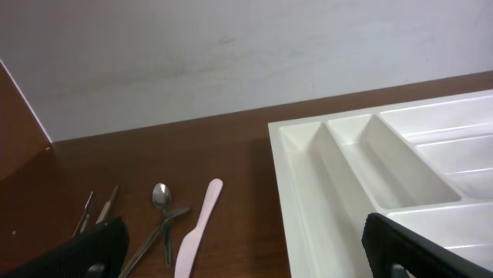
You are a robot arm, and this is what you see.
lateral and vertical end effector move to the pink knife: 7.0 cm to the left, 17.6 cm down
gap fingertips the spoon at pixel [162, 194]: 30.4 cm
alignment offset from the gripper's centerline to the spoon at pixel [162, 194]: 12.6 cm to the left, 16.2 cm down
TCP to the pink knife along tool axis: 14.8 cm
